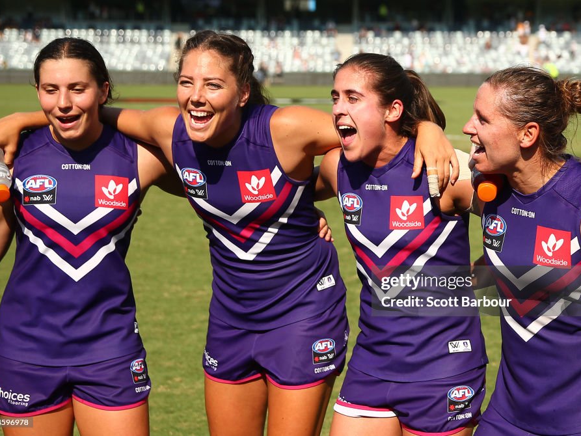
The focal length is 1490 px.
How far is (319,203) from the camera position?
23.2m

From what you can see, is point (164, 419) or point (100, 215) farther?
point (164, 419)

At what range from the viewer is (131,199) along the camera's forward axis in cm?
709

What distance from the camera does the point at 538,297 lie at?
5.97 m

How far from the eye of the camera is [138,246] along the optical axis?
18975mm

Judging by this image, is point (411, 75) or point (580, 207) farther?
point (411, 75)

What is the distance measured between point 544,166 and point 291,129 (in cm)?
153

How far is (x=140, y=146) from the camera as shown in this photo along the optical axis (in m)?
7.44

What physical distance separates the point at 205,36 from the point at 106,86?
59 centimetres

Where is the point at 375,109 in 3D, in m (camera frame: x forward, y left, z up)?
(6.57, -0.37, 0.48)

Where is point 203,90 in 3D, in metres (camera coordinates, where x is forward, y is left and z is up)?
(6.86, 0.40, 0.58)

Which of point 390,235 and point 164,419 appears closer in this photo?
point 390,235

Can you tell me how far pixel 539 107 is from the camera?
19.5 feet

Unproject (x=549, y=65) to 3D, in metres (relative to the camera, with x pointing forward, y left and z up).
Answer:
(56.46, -9.82, 5.79)

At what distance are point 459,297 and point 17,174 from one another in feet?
7.00

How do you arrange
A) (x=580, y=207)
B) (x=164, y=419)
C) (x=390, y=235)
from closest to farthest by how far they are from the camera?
(x=580, y=207)
(x=390, y=235)
(x=164, y=419)

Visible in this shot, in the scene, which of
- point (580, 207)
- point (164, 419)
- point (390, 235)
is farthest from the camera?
point (164, 419)

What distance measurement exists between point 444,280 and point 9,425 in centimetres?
209

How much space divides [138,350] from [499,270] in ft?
6.12

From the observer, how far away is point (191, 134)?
22.7ft

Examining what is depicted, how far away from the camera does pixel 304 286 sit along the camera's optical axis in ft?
24.2

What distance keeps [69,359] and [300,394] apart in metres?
1.17

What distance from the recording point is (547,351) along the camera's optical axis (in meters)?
5.84
